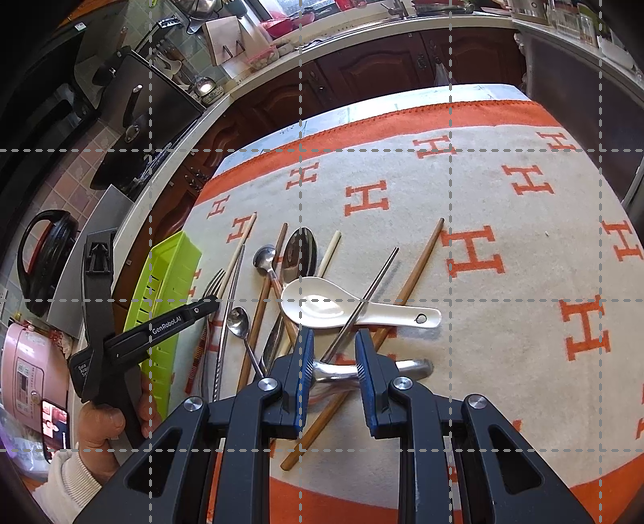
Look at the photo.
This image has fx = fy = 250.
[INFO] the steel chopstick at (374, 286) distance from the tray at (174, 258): 26.8 centimeters
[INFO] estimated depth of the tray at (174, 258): 28.4 centimeters
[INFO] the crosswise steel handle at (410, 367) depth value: 14.9 centimeters
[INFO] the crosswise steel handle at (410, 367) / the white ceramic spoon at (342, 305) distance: 7.0 centimeters
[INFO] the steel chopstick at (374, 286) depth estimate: 18.3 centimeters
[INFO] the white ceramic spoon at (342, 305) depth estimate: 18.9 centimeters
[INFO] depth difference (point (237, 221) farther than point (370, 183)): 7.9 centimeters
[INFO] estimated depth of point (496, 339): 13.6 centimeters
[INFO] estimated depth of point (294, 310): 19.4 centimeters
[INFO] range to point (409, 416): 6.4 centimeters
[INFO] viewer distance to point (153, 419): 14.4 centimeters
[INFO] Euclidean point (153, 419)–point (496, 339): 27.8 centimeters
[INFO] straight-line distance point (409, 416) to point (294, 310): 14.2 centimeters
